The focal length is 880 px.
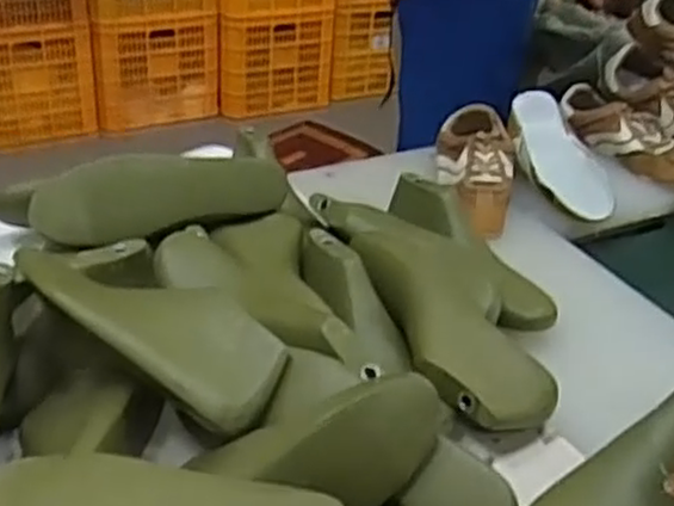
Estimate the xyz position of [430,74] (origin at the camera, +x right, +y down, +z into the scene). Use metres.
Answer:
(0.168, -0.322, 1.576)

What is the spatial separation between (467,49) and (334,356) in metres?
1.012

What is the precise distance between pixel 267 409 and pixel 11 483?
7.13 inches

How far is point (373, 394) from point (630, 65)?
851 mm

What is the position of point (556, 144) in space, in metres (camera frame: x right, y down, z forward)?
(0.282, -0.139, 1.117)

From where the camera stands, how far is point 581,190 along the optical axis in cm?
105.9

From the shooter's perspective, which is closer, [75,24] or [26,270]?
[26,270]

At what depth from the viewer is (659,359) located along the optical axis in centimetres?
89.4

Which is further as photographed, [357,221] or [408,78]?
[408,78]

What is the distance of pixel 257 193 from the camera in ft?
2.902

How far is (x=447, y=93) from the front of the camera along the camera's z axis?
5.193ft

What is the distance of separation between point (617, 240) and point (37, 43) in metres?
2.157

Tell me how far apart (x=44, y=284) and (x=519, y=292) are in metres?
0.429

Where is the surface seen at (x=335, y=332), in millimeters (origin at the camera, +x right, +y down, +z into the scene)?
(-1, 61, 680)

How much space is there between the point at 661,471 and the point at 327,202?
453 millimetres

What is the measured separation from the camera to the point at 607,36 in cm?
161.2

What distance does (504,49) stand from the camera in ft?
5.072

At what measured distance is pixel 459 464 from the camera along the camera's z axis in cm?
59.1

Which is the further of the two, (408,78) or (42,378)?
(408,78)

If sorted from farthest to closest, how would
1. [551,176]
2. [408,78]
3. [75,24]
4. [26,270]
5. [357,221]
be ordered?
[75,24] → [408,78] → [551,176] → [357,221] → [26,270]

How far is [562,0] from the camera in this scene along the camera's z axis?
5.797ft

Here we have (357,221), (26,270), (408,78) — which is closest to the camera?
(26,270)

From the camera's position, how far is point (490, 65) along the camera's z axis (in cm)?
156.3
